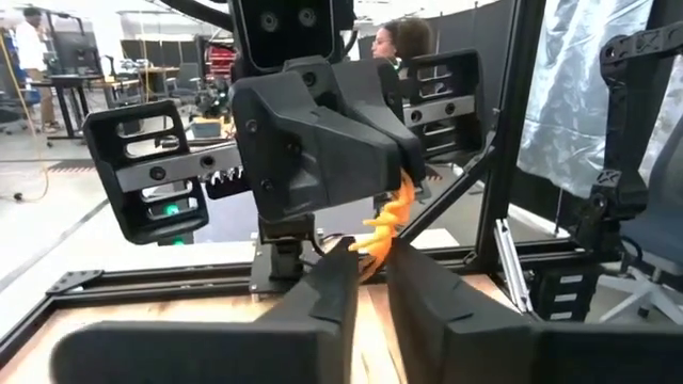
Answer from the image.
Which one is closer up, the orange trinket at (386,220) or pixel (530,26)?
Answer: orange trinket at (386,220)
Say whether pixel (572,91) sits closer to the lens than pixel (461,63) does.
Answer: No
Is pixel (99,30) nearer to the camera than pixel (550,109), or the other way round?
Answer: pixel (550,109)
